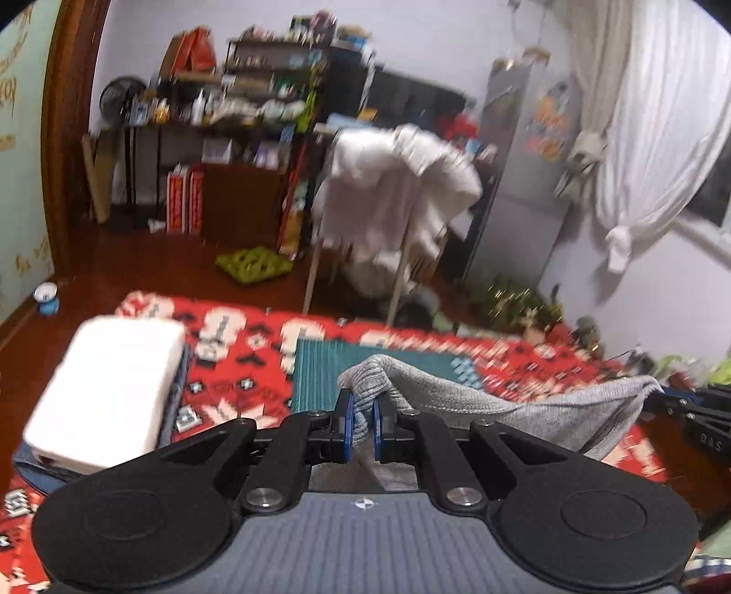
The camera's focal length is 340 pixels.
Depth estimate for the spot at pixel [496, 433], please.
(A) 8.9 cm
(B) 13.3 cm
A
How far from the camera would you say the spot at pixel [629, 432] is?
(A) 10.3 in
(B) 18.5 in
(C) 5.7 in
B
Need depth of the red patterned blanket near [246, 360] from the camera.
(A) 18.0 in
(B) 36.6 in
A
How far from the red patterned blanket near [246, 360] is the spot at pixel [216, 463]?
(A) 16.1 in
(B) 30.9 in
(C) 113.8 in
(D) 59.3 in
A
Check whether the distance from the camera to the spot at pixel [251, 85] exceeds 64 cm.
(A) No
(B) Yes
B
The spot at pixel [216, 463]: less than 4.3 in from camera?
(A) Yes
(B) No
A
